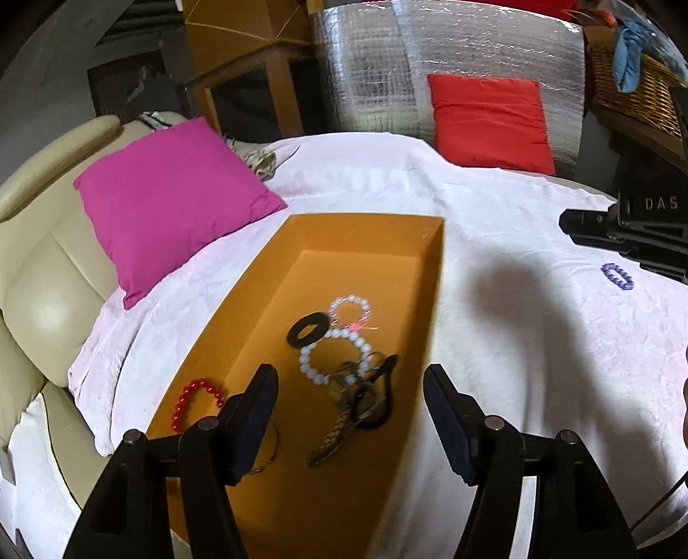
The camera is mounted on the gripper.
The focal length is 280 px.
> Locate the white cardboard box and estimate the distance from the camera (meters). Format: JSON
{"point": null, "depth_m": null}
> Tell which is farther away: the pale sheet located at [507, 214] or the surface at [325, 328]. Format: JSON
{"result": "pale sheet located at [507, 214]"}
